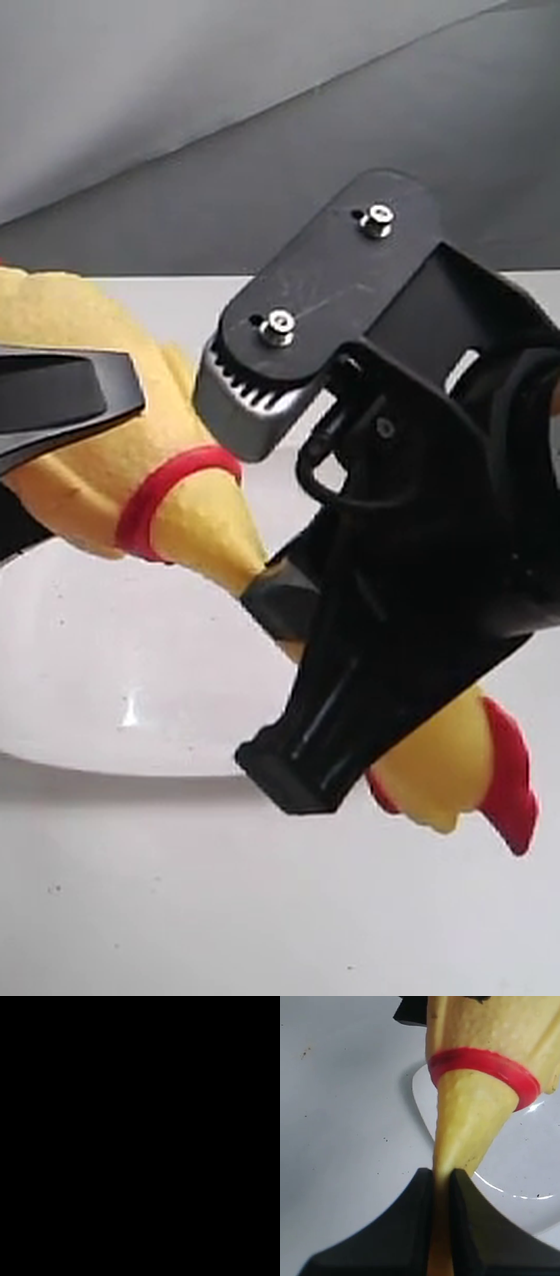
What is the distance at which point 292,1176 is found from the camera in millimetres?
336

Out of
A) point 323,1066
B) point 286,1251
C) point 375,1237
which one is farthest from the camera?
point 323,1066

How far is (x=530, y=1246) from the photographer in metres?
0.062

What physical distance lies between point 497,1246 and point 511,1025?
89mm

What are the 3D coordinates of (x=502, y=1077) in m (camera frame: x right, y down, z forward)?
(0.035, -0.025, 0.119)

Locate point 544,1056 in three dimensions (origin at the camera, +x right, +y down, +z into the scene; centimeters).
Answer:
(5.3, -3.4, 11.9)

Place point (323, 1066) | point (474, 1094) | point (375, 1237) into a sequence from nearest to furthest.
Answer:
point (375, 1237), point (474, 1094), point (323, 1066)

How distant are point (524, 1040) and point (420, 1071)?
0.262 m

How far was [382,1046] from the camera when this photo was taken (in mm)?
392

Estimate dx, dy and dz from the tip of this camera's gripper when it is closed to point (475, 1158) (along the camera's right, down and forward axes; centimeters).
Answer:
(1.6, -1.9, 0.4)

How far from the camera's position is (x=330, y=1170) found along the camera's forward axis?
33.8cm

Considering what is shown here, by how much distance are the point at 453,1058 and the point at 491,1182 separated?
0.237 meters

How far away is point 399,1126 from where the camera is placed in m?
0.354

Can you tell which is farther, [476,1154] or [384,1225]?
[476,1154]

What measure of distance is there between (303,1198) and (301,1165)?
0.121 ft

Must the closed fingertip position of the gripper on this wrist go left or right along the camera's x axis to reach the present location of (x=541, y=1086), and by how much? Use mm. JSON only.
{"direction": "right", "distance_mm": 45}

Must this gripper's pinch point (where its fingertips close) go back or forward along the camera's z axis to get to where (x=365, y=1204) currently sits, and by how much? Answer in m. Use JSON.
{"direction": "forward", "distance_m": 0.205}

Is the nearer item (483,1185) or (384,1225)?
(384,1225)

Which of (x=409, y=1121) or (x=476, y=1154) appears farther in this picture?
(x=409, y=1121)

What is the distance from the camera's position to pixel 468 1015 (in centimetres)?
11.8

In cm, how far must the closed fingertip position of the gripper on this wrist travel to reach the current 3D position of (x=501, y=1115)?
4.7

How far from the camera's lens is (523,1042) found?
11.6 cm

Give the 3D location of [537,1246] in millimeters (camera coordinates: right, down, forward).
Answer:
(26, 24, 63)

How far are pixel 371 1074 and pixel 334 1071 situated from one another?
0.049 meters

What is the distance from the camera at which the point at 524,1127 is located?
1.152ft

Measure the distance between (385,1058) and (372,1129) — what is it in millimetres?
101

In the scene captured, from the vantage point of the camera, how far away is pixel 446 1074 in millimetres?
125
